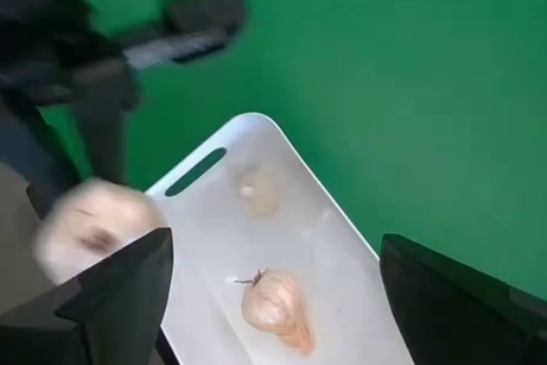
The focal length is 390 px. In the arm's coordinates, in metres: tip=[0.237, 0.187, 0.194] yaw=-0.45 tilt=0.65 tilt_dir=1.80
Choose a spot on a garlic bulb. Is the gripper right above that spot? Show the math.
Garlic bulb: at (273, 303)
Spot straight below the gripper: (374, 236)
Error right in the image ≈ -0.062 m
Error up in the image ≈ -0.046 m
Image right, in the arm's axes = (cos(yaw), sin(yaw)) = (cos(-0.45), sin(-0.45)) = (0.900, -0.435)
Image up, in the arm's axes = (-sin(yaw), cos(yaw)) = (0.435, 0.900)
Move = error right * image right + error up * image up = -0.062 * (0.900, -0.435) + (-0.046) * (0.435, 0.900) = (-0.076, -0.014) m
New position = tip + move = (0.237, 0.187) + (-0.076, -0.014) = (0.161, 0.173) m
Distance to move = sqrt((-0.076)^2 + (-0.014)^2) = 0.077 m
Lined up (within 0.02 m)? 0.077 >= 0.02, so no
